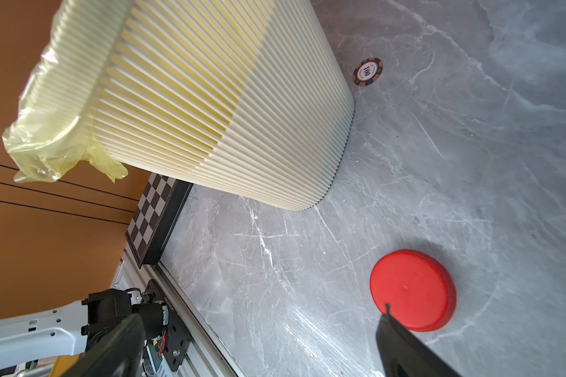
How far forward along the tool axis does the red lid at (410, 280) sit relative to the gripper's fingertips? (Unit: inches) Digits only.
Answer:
4.0
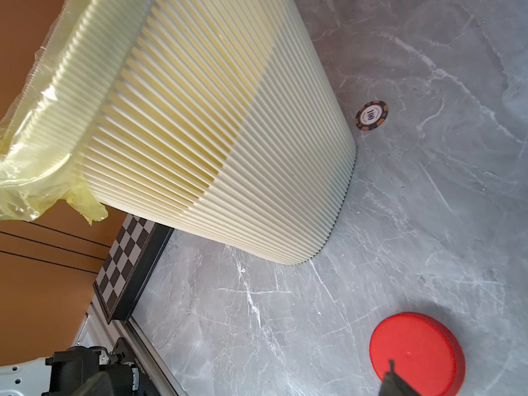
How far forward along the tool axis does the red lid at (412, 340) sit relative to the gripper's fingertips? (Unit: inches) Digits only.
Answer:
4.2
